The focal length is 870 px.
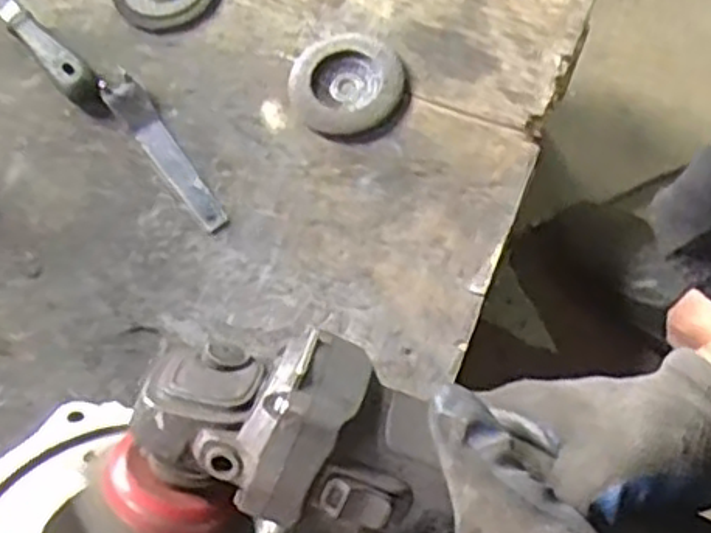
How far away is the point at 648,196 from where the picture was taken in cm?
83.5

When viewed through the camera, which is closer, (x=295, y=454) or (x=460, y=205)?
(x=295, y=454)

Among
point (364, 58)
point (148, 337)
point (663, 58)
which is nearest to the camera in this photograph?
point (148, 337)

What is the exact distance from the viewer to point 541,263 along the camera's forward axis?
0.853 meters

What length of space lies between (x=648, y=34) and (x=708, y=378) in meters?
0.707

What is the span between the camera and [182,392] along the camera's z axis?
1.167 ft

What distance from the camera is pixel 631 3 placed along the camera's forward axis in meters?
0.982

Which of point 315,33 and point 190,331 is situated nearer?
point 190,331

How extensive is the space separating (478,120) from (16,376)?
16.53 inches

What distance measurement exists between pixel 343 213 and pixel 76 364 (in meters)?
0.239

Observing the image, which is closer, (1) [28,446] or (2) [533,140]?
(1) [28,446]

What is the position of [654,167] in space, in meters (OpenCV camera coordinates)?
(0.314, -0.105, 0.913)

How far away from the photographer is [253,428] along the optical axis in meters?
0.339

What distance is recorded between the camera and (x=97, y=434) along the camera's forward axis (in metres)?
0.453

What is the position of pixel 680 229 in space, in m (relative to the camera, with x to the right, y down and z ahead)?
(0.242, -0.028, 0.644)

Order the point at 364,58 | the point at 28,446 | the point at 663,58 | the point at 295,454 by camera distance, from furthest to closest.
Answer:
the point at 663,58 → the point at 364,58 → the point at 28,446 → the point at 295,454

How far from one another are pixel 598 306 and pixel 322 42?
1.147 ft

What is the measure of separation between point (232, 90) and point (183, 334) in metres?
0.230

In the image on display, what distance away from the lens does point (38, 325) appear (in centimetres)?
69.4

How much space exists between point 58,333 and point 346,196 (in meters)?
0.252

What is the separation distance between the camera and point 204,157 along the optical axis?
29.52 inches

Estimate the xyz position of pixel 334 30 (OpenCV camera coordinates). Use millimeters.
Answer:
(-18, -208, 780)

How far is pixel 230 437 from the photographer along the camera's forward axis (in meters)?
0.344
